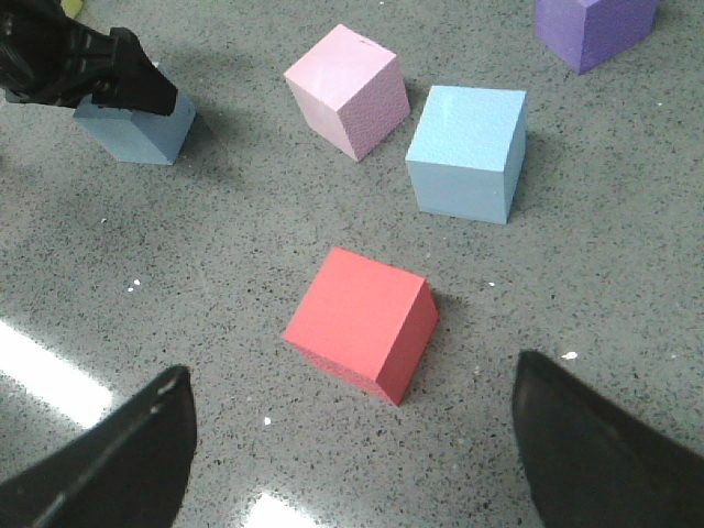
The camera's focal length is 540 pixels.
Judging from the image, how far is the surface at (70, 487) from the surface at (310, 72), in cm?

My estimate is 35.8 centimetres.

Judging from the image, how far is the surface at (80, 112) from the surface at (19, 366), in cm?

My estimate is 20.3 centimetres.

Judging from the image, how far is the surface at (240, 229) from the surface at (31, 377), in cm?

My estimate is 18.9 centimetres.

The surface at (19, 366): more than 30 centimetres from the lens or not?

yes

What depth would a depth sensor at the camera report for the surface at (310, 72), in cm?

39.1 centimetres or so.

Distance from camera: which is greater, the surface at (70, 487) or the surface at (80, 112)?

The surface at (80, 112) is more distant.

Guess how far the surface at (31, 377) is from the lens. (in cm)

Somewhere near 40.8 centimetres.

